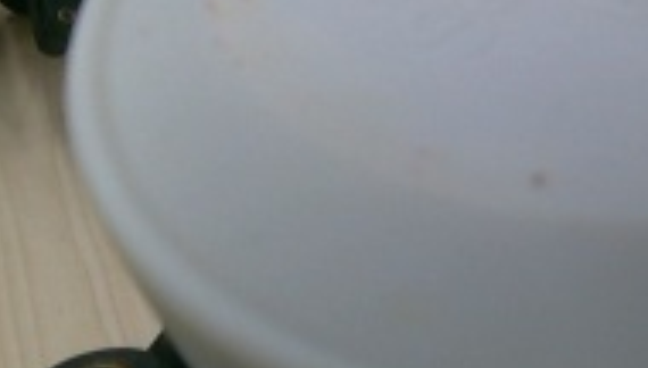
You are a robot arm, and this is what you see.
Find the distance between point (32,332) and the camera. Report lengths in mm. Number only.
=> 245
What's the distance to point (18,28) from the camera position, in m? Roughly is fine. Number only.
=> 0.35
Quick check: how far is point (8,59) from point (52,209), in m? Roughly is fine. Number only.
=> 0.09
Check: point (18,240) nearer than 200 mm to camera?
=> no
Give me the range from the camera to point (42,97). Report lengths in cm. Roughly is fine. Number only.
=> 32
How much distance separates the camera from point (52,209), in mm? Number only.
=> 277
